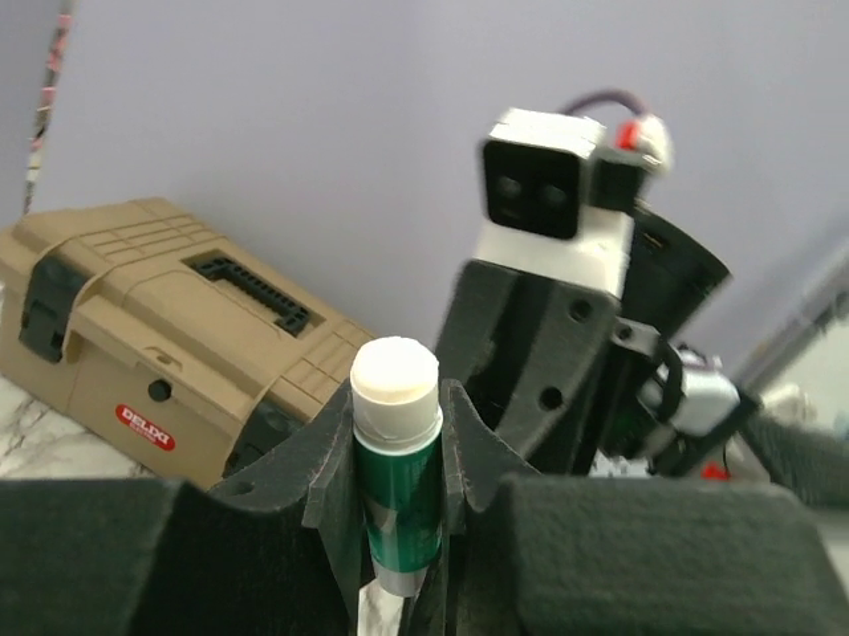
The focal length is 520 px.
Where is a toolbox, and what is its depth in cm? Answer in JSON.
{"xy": [146, 327], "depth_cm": 52.3}
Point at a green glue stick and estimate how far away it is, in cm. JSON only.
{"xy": [393, 370], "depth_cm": 10.0}
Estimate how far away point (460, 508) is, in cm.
6.0
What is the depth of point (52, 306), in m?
0.513
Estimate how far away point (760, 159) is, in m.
0.643
